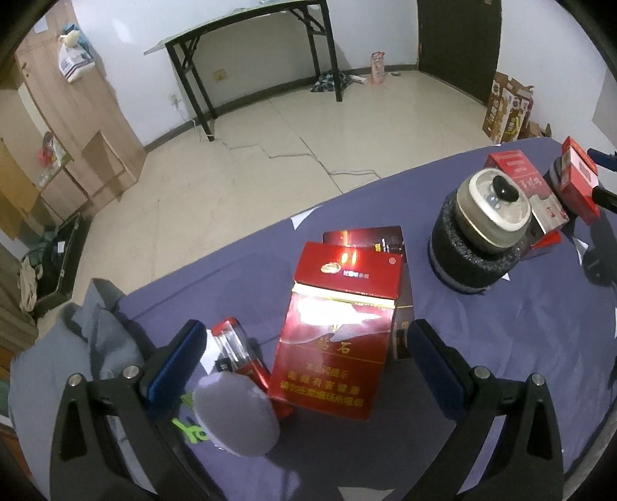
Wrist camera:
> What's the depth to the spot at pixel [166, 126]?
130.7 cm
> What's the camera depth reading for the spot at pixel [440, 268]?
16.1 cm
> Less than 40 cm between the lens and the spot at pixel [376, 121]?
nope
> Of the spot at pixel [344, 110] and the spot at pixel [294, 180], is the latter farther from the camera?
nope
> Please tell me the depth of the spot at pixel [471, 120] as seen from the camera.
100.5 cm
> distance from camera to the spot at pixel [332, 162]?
92.8 cm
